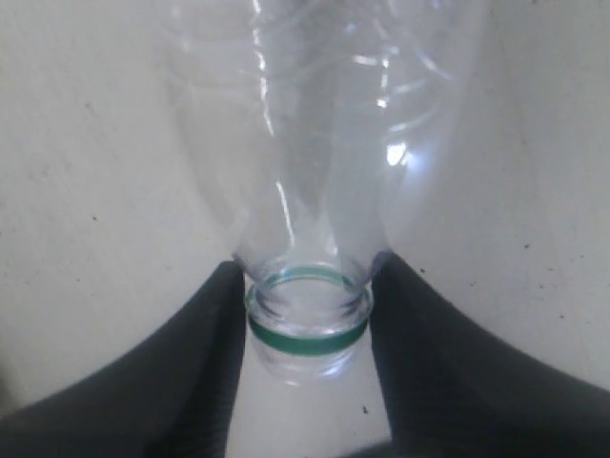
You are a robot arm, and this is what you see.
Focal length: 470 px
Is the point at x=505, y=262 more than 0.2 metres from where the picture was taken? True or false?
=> False
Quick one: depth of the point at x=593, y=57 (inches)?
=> 4.5 inches
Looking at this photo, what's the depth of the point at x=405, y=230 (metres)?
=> 0.144 metres
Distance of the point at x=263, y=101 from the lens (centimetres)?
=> 13.9 centimetres
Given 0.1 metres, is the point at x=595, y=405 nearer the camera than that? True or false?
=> True
